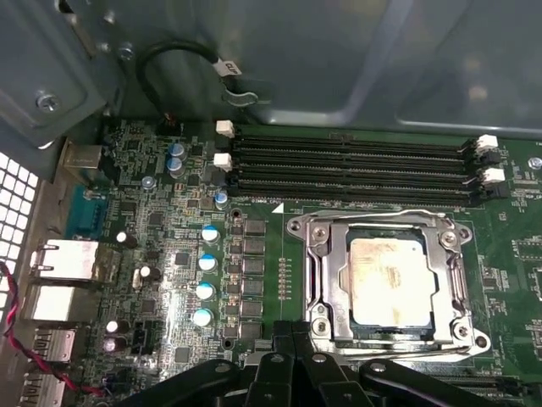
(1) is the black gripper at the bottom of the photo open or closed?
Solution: it looks closed, with its fingers together.
(2) Which is the more distant of the spot at pixel (157, 73) and the spot at pixel (370, 112)?
Solution: spot at pixel (370, 112)
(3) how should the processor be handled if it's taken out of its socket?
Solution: gently, by its edges
(4) So is the spot at pixel (456, 47) further from the camera than 9 centimeters, would you say? Return a boolean.
Solution: true
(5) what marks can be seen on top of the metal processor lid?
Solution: brownish, blotchy stains
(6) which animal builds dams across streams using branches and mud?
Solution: beavers build dams from branches and mud.
(7) Could you figure out which of the spot at pixel (130, 64) and the spot at pixel (367, 211) is farther away?
Solution: spot at pixel (367, 211)
(8) If I'm looking through this camera, how far away is the spot seen at (334, 281)? (Unit: cm) Number only.
Solution: 16.8
